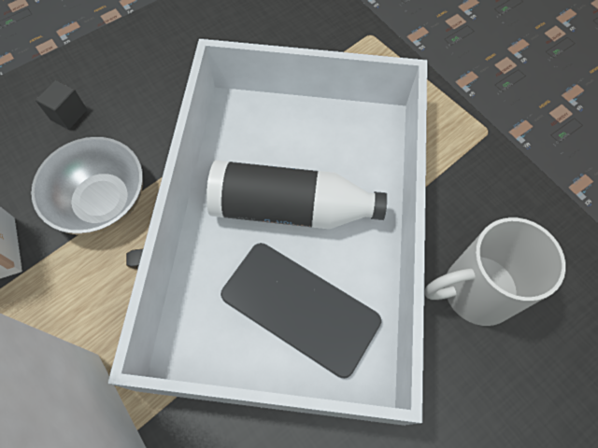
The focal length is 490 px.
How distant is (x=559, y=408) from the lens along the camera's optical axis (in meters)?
0.47

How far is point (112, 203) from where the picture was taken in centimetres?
55.0

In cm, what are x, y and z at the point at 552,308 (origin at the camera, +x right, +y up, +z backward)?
(26.6, -8.9, -50.8)

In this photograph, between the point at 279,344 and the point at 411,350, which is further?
the point at 279,344

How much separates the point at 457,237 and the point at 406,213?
0.232 ft

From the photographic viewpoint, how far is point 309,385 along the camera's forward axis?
1.551 feet

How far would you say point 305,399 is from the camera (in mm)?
399

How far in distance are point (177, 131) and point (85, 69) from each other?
0.23m

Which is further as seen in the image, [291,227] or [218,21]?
[218,21]

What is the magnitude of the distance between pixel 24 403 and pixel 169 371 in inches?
7.90

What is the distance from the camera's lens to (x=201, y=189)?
1.835 ft

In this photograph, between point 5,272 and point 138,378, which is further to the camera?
point 5,272

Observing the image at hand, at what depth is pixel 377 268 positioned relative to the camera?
1.710 ft

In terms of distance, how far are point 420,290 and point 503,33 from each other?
148.2 centimetres

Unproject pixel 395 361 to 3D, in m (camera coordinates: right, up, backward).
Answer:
(0.096, -0.137, -0.482)

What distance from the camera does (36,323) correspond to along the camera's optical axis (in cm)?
49.9

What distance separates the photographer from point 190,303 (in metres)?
0.51
